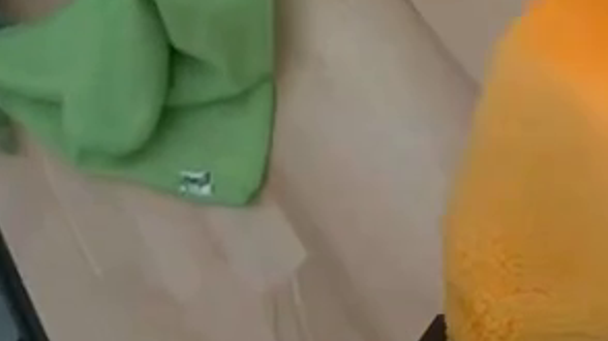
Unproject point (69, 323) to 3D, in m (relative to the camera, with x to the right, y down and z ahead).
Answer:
(-0.158, 0.106, 0.483)

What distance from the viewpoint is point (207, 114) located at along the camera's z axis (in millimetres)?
452

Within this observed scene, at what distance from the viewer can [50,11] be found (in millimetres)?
559

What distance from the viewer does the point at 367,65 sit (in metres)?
0.412

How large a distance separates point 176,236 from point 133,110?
85 millimetres

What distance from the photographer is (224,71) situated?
42.7 cm

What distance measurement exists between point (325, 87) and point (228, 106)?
66mm

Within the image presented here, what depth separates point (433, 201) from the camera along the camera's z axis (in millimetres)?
372

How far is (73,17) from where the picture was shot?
534 mm

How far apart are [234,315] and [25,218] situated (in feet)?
0.649

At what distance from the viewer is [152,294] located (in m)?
0.454

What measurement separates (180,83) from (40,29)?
15.2 centimetres

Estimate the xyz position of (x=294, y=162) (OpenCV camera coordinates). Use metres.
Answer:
(-0.004, -0.004, 0.422)

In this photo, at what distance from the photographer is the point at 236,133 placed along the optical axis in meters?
0.440

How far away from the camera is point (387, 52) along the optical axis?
0.407 m

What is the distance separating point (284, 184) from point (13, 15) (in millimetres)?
295

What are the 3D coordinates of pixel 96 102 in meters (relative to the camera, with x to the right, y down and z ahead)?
(-0.132, -0.043, 0.468)
